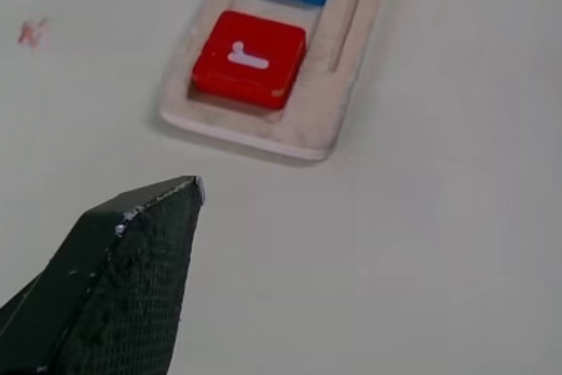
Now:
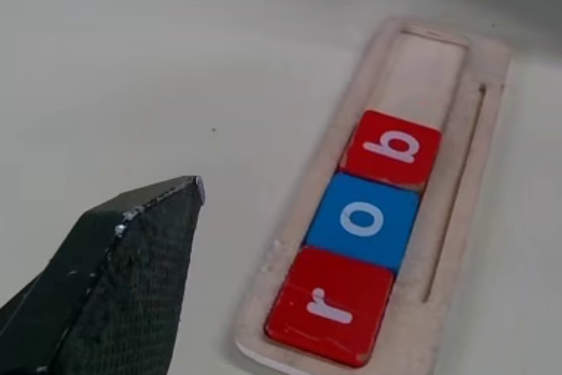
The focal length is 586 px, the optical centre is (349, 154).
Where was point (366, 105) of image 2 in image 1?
out of view
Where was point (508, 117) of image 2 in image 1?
out of view
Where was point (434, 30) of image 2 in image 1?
out of view
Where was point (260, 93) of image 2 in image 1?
out of view
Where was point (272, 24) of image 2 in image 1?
out of view
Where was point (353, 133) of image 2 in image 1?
out of view
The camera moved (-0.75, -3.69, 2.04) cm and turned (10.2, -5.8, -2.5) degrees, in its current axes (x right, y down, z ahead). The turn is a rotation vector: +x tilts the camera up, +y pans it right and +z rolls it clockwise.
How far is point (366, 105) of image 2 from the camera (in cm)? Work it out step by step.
Same point in image 1: out of view, so can't triangulate
Estimated depth: about 22.9 cm
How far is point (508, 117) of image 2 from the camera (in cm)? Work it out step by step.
Same point in image 1: out of view, so can't triangulate
Estimated depth: about 23.3 cm
